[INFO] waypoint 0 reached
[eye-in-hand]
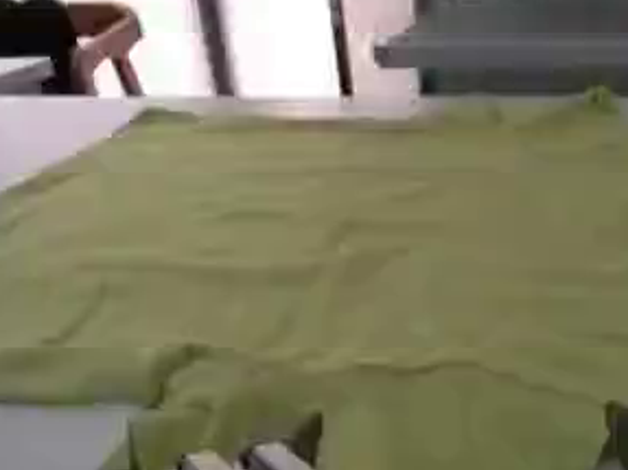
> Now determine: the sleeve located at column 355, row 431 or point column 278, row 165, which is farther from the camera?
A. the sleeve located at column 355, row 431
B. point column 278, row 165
B.
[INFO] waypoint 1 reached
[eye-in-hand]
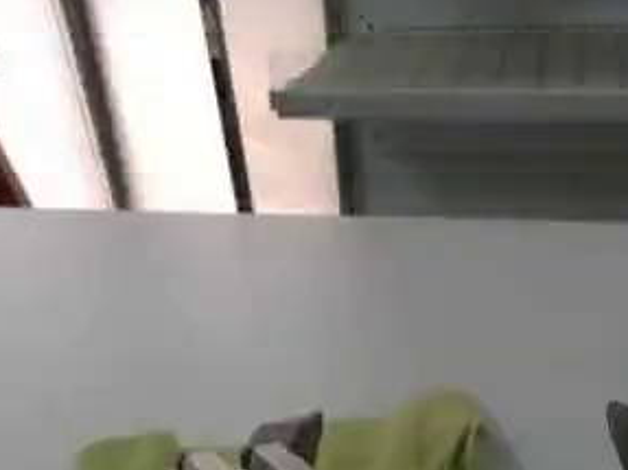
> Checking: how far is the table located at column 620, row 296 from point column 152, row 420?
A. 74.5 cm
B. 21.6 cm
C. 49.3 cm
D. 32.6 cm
B.
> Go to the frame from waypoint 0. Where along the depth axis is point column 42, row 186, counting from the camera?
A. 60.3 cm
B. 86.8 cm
A.
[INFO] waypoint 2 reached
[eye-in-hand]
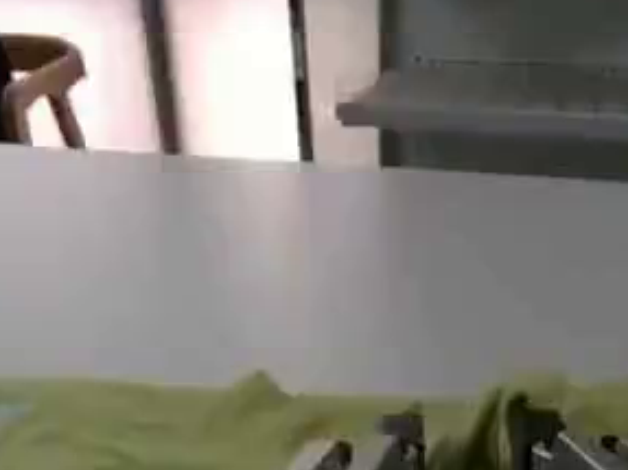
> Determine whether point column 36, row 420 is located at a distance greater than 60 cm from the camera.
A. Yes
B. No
B.
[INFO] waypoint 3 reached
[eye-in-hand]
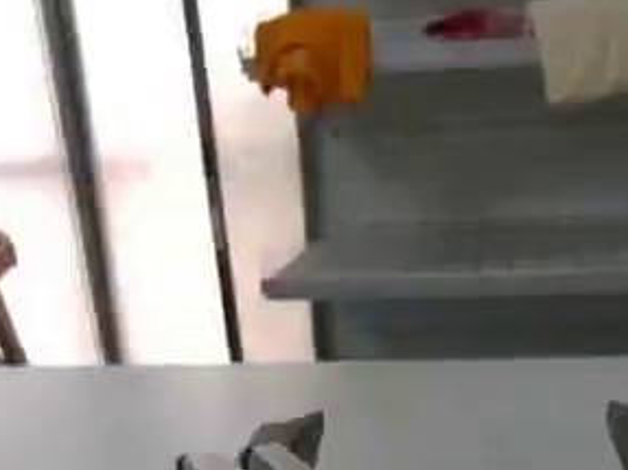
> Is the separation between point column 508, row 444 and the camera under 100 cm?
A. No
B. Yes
B.
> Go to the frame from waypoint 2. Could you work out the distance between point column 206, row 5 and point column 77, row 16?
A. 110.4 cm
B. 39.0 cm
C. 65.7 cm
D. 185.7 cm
B.
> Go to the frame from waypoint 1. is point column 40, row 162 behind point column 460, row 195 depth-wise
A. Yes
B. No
A.
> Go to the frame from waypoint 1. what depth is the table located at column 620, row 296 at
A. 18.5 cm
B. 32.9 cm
B.
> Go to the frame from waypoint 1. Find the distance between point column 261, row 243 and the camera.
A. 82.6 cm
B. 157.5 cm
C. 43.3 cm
C.
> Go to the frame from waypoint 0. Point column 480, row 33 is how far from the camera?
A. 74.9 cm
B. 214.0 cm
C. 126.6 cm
C.
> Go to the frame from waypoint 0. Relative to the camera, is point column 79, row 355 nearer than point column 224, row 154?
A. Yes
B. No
A.
